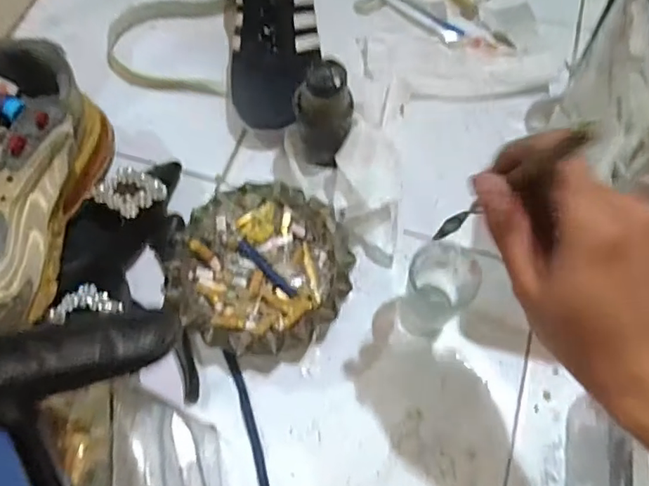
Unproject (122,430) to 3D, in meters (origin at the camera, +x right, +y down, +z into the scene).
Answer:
(-0.078, 0.072, 0.213)

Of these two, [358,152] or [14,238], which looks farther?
[358,152]

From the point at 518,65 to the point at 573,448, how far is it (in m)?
0.37

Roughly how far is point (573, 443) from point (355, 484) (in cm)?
16.7

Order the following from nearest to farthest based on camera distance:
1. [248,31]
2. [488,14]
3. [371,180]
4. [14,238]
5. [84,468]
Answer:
[84,468]
[14,238]
[371,180]
[248,31]
[488,14]

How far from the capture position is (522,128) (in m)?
0.55

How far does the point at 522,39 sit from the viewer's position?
58.8cm

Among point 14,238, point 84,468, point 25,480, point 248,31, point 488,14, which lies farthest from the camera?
point 488,14

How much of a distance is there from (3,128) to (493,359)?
405 millimetres

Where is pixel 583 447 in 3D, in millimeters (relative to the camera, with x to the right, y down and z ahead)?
(194, 153, 414)

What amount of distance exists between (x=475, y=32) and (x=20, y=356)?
21.87 inches

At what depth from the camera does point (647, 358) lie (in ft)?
0.80

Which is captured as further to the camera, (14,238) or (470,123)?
(470,123)

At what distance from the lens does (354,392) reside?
0.44 meters

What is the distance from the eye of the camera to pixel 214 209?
472mm

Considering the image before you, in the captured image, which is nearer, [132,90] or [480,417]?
[480,417]

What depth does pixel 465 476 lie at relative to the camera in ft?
1.35

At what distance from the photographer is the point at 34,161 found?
40.4 cm

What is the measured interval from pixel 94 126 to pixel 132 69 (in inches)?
4.49

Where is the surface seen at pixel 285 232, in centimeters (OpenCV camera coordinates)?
(-3.3, -0.9, 46.7)

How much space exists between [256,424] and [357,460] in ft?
0.27

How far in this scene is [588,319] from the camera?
9.76 inches

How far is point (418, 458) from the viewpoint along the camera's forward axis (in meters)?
0.42
